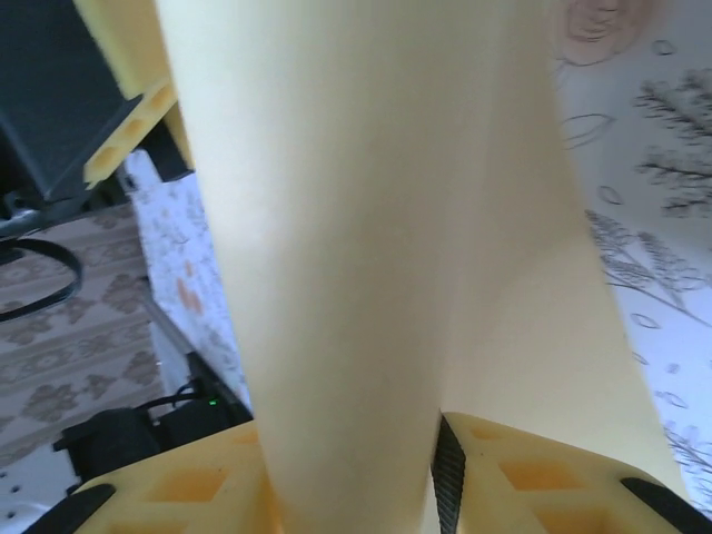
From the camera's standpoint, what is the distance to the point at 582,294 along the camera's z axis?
131 mm

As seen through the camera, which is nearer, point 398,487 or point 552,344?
point 398,487

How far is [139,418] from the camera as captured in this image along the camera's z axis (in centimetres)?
40.8

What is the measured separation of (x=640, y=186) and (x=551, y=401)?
7.3cm

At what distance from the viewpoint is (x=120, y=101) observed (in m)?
0.111

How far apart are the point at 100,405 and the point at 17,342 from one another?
6.59 inches

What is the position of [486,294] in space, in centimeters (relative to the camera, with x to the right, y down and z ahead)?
(4.2, 0.9, 14.4)

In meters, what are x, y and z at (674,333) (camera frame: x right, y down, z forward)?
(0.086, 0.018, 0.117)

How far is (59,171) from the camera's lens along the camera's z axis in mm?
114

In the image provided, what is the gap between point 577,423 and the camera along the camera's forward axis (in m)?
0.140

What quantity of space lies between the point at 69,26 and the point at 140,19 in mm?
16

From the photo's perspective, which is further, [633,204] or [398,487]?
[633,204]

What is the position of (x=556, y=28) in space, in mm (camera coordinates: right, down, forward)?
(55, -66, 119)

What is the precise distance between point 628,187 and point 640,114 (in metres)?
0.019

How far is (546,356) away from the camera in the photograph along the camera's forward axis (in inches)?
5.46

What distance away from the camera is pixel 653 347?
4.80 inches

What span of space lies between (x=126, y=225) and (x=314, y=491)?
669 millimetres

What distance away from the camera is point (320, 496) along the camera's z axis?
0.066m

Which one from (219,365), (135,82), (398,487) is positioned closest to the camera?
(398,487)

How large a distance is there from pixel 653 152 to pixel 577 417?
8.4 cm

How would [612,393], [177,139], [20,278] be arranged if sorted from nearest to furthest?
[612,393] < [177,139] < [20,278]

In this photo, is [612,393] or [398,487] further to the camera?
[612,393]

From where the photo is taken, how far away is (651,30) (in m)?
0.103
